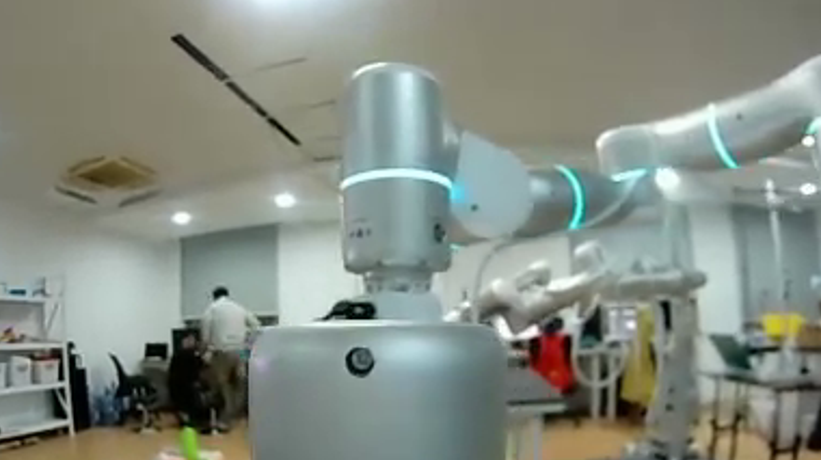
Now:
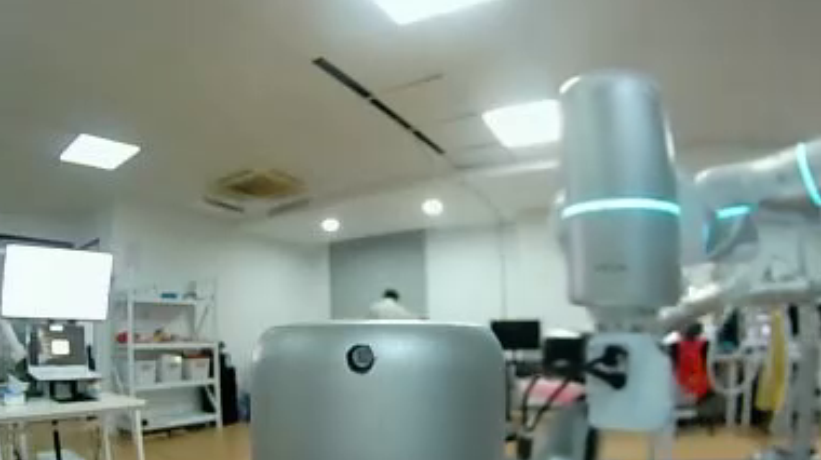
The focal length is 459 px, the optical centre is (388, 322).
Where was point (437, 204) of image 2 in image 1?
[290, 197]
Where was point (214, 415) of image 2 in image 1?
[66, 421]
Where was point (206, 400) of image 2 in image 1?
[57, 405]
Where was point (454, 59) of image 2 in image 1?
[318, 42]
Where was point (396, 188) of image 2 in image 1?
[249, 180]
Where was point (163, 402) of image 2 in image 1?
[14, 408]
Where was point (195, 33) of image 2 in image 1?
[58, 3]
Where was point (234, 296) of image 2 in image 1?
[83, 294]
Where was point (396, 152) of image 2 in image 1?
[251, 141]
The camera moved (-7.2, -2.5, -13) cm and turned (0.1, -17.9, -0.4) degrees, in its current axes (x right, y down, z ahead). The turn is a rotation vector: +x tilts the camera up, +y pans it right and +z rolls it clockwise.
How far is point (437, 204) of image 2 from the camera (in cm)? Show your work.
Same point in image 1: (290, 197)
Lens distortion: small
With the camera's turn undone = (290, 197) rotated by (-0.1, 17.9, 0.4) degrees = (436, 200)
Shift in y = 200 - 204 = -4 px, too small to triangulate
Estimated depth ≈ 491.9 cm
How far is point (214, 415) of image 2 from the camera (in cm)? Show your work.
Same point in image 1: (66, 421)
Lens distortion: too large to triangulate
Estimated depth ≈ 489.8 cm
